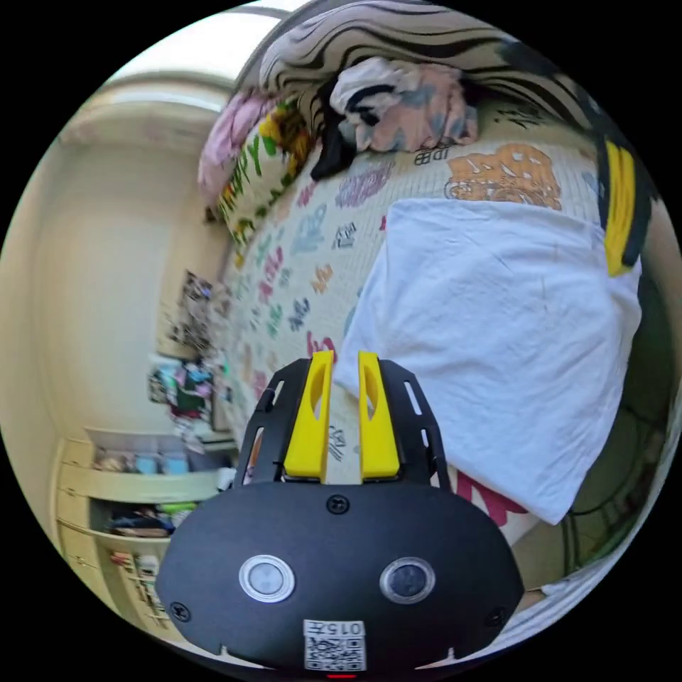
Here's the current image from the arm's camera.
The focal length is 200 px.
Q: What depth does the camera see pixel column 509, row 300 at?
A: ~20.7 cm
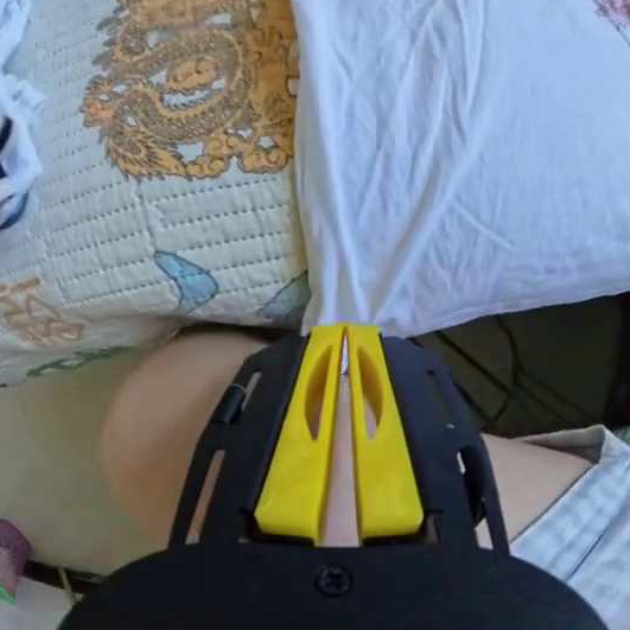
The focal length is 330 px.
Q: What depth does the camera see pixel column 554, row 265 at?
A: ~23.5 cm
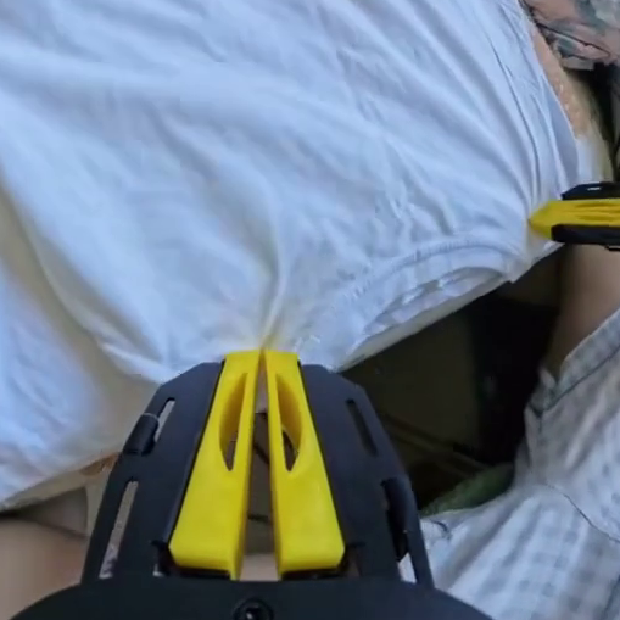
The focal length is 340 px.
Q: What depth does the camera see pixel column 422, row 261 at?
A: ~28.2 cm
